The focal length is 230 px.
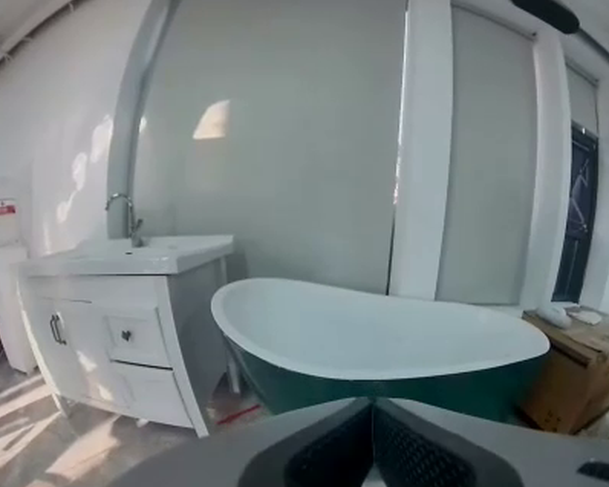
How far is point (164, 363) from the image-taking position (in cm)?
70.1

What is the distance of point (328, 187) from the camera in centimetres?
123.8

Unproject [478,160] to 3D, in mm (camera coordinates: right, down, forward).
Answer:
(991, -553, 1125)

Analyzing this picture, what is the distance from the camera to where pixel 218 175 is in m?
1.282

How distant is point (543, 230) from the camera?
1.003 metres

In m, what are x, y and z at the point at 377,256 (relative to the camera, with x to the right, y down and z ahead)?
(0.399, 0.066, 1.244)

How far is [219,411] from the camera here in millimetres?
1003

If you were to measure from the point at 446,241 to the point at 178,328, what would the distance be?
1.339 meters

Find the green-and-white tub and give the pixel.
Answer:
[374,337]

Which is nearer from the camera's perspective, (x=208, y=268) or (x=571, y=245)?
(x=208, y=268)

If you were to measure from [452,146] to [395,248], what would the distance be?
701 mm

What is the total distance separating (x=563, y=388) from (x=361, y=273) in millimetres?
1151

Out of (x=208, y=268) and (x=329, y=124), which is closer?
(x=208, y=268)

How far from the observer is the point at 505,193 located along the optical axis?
1117 millimetres

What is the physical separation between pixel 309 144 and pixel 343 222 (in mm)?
450

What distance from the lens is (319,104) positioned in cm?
120.8

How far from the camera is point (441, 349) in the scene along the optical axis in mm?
942
